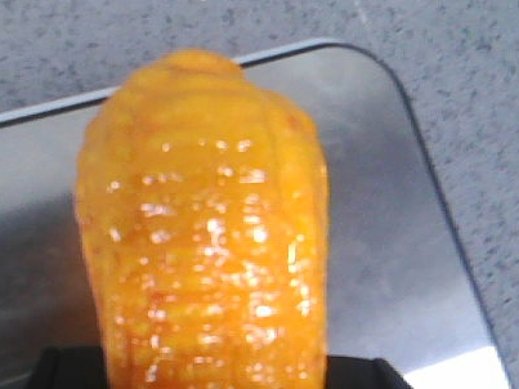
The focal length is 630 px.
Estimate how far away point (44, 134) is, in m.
0.15
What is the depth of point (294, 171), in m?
0.10
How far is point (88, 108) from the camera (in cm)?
15.5
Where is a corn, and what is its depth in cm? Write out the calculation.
Position in the image: (202, 186)
Edge pixels: (99, 322), (323, 322)
Size in the image = 323 − 99 = 224 px
Physical size ≈ 3.5 cm
Distance from the camera = focal length × physical size / size in the image = 630 × 3.5 / 224 = 9.8 cm
